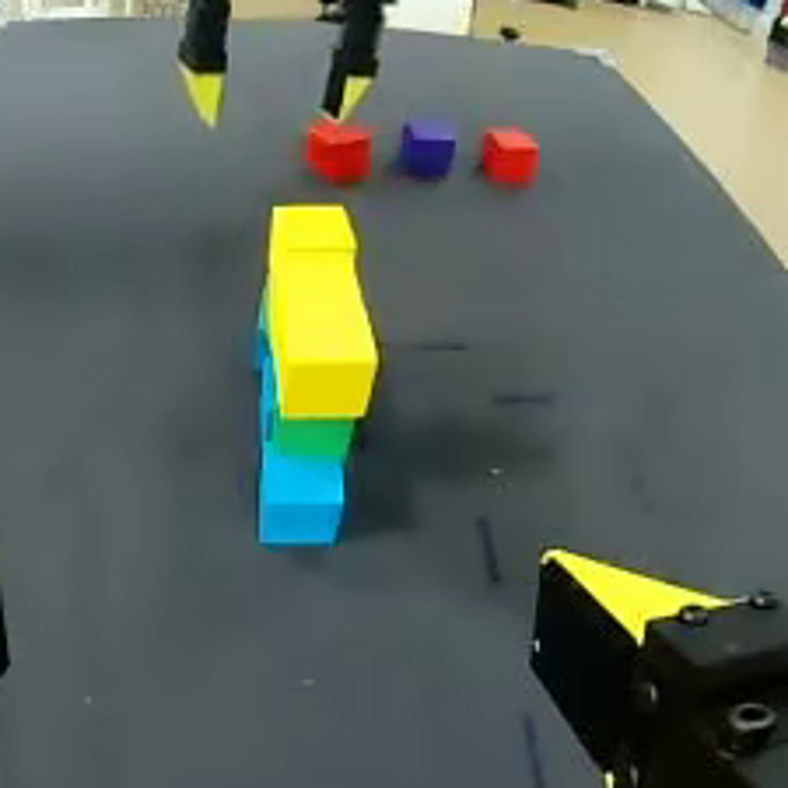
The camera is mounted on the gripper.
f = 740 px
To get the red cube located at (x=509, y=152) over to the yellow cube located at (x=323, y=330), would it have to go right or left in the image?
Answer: left
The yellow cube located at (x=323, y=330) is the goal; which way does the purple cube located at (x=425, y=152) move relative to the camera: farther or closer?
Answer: closer
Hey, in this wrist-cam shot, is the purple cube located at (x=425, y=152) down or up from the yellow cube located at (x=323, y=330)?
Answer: up
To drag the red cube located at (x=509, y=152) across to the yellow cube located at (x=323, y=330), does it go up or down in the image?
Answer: down
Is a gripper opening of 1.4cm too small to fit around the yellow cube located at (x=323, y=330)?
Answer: yes
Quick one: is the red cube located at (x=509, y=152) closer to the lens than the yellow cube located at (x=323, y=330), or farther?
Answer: farther
